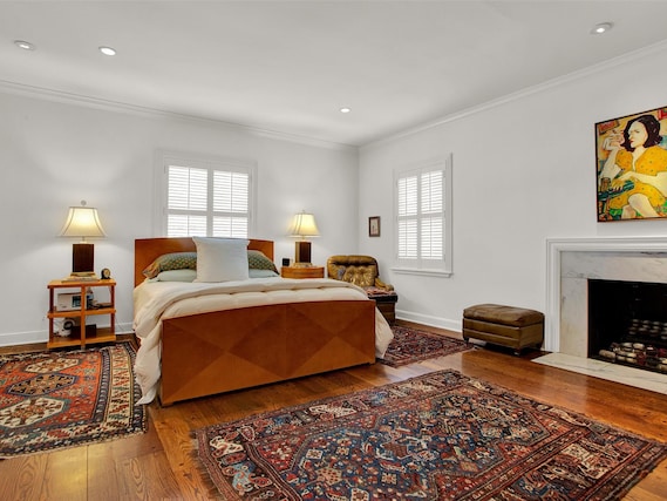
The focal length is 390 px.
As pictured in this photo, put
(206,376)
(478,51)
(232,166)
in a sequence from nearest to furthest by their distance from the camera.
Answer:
1. (206,376)
2. (478,51)
3. (232,166)

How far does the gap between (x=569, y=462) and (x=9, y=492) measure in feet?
7.94

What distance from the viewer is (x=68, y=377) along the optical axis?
2974 millimetres

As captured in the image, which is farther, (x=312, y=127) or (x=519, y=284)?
(x=312, y=127)

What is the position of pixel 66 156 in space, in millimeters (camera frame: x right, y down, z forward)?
(-2827, -994, 4157)

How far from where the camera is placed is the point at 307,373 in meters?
2.98

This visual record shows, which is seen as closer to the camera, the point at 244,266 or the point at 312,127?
the point at 244,266

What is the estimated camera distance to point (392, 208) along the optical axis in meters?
5.57

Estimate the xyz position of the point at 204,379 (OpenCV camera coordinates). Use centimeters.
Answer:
(-84, 85, 256)

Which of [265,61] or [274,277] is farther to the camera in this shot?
[274,277]

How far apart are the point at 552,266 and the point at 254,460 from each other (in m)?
3.20

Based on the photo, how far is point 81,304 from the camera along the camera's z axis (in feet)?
12.4

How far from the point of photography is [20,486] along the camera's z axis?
1.64m

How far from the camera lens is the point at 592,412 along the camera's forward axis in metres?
2.33

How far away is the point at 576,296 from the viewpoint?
3.53m

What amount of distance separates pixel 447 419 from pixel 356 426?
1.77ft

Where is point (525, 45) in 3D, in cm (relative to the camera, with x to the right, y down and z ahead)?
(152, -162, 301)

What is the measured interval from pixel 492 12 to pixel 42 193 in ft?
14.6

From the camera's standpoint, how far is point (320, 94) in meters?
4.07

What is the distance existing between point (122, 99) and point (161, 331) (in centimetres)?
305

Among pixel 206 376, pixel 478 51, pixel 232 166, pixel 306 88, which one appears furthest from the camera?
pixel 232 166

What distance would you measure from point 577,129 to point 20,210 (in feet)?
17.9

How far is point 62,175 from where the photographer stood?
414 centimetres
